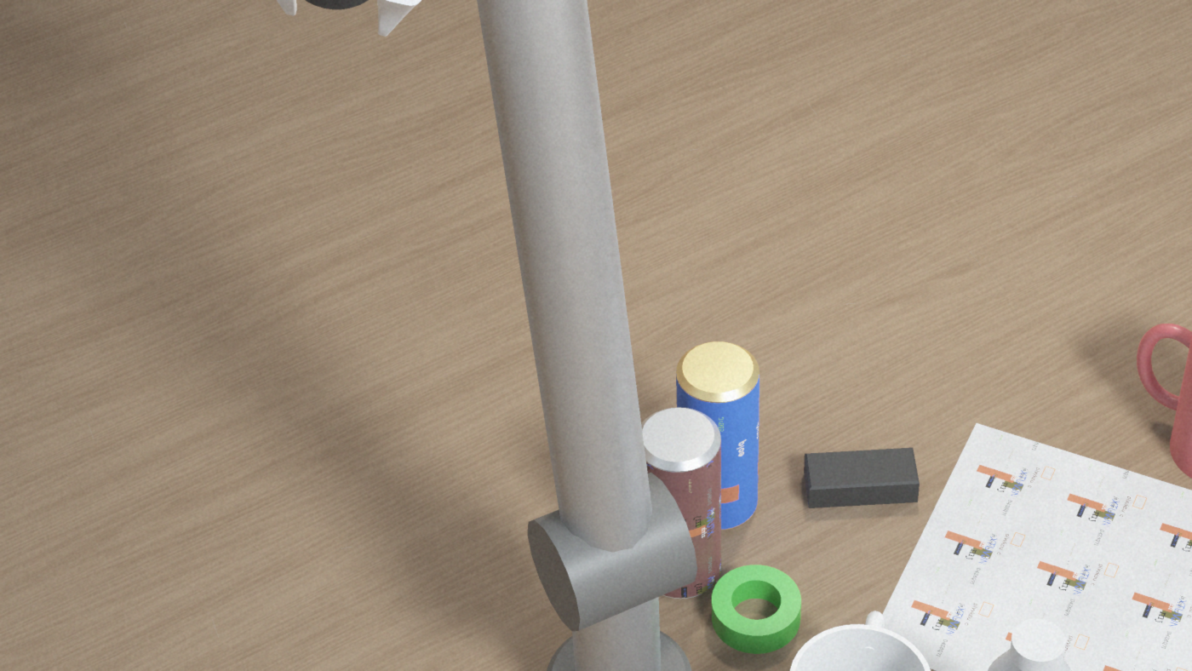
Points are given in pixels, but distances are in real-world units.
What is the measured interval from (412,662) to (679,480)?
216 mm

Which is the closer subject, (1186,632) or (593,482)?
(593,482)

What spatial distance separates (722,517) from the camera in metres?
1.529

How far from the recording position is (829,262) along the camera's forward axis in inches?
67.71

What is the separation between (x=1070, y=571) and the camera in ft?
4.944

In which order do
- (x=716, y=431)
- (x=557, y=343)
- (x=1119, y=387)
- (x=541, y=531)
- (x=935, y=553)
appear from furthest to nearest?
(x=1119, y=387) > (x=935, y=553) > (x=716, y=431) > (x=541, y=531) > (x=557, y=343)

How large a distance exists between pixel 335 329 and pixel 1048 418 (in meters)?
0.517

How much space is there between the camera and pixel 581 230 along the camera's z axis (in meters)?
1.168

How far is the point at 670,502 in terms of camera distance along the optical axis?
1.314m

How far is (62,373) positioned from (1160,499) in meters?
0.780

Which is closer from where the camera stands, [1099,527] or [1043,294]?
[1099,527]

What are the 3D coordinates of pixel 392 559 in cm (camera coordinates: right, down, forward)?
(-13.5, 15.0, 153.7)

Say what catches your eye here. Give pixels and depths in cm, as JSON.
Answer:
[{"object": "block", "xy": [861, 478], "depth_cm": 154.2}, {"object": "can", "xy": [734, 410], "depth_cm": 145.7}]

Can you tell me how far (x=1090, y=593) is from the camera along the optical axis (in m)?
1.493

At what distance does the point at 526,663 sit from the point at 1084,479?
0.401 m

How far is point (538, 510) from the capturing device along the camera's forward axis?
1562mm

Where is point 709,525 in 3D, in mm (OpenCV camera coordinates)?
(72, 120, 1458)

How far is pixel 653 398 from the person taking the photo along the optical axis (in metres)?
1.631
